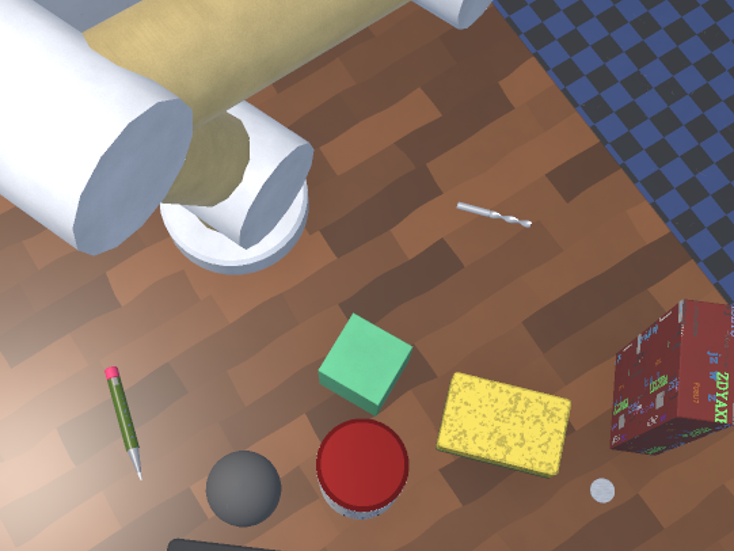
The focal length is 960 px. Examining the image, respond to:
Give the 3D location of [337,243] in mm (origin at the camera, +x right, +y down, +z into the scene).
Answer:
(-29, -30, 921)

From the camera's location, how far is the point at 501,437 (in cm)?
83.8

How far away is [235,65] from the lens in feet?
1.888

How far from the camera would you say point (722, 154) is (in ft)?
5.458

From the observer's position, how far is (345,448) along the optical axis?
75.3 cm

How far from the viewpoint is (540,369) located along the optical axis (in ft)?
2.915

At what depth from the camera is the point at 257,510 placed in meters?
0.791

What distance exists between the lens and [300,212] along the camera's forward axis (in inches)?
35.17

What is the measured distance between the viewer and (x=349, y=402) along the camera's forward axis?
0.875 m

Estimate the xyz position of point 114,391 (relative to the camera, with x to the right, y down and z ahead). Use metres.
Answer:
(-0.231, 0.106, 0.860)

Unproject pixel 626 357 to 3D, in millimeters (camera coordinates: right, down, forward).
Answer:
(228, 73, 857)

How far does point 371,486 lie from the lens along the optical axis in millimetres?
744

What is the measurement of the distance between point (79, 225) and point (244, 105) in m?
0.311
